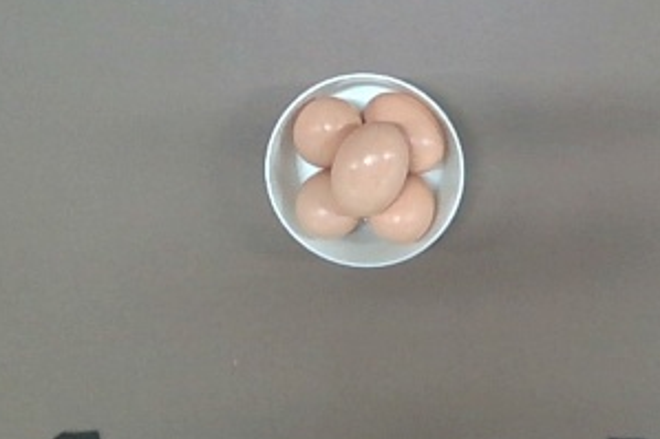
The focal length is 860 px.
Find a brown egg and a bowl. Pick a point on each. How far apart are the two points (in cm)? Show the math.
Brown egg: at (396, 106), depth ~ 51.2 cm
Bowl: at (288, 168), depth ~ 53.1 cm
Difference in the image plane ~ 7.7 cm
Depth difference = 53.1 - 51.2 = 1.9 cm
Straight-line distance = sqrt(difference in the image plane**2 + depth difference**2) = sqrt(7.7**2 + 1.9**2) = 7.9 cm
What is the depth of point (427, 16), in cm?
54.1
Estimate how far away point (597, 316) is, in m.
0.579
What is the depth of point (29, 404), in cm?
60.1
